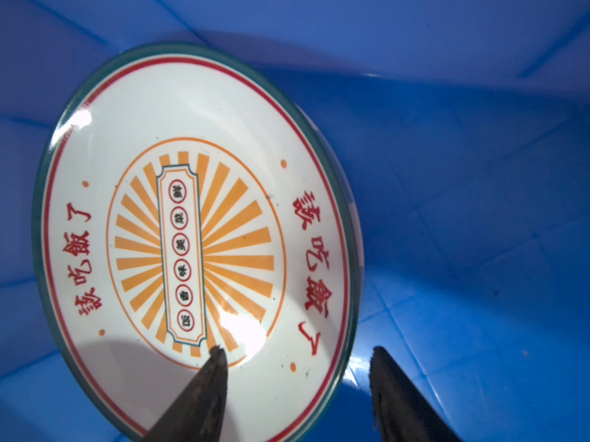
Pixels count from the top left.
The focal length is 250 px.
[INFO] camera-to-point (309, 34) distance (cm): 10.7
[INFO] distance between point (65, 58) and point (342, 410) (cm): 25.4
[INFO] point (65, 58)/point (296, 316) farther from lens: point (65, 58)
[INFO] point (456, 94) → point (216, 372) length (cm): 14.6
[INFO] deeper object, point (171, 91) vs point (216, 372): point (171, 91)
